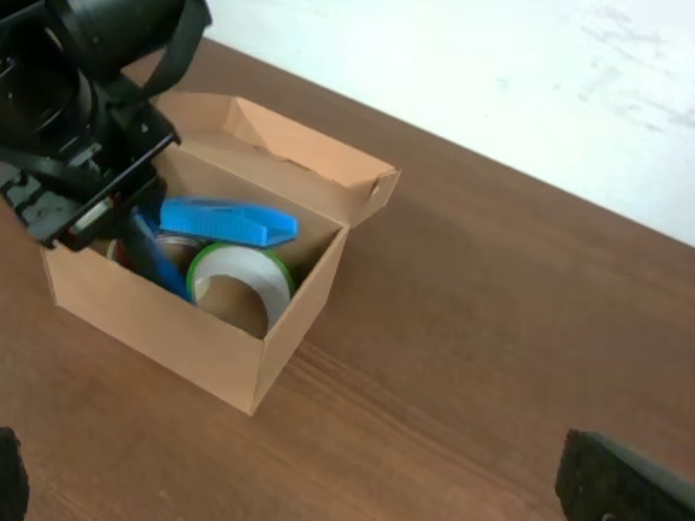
depth to the spot at pixel (419,511): 41 centimeters
the spot at pixel (219,390) z-depth: 42 centimeters
nearer item, the spot at pixel (195,454) vs the spot at pixel (425,406): The spot at pixel (195,454)
depth at the spot at pixel (288,156): 58 centimeters
farther target (the spot at pixel (632,490), the spot at pixel (397,38)): The spot at pixel (397,38)
